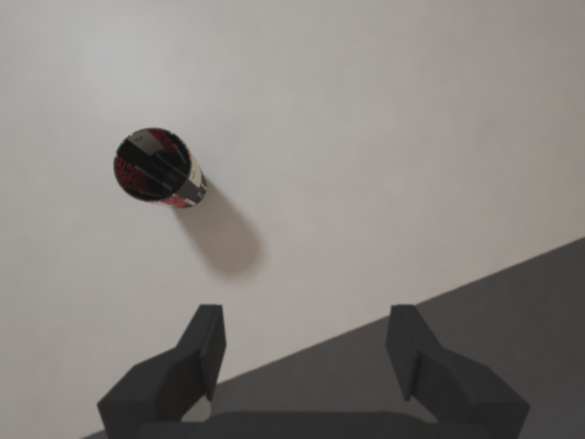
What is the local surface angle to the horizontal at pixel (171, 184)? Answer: 0 degrees
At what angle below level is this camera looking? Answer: 84 degrees
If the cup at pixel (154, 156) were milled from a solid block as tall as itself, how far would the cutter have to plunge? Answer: 8.2 cm
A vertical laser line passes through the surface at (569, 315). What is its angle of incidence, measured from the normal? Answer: 0 degrees
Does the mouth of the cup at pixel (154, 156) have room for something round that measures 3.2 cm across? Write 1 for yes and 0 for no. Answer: 1
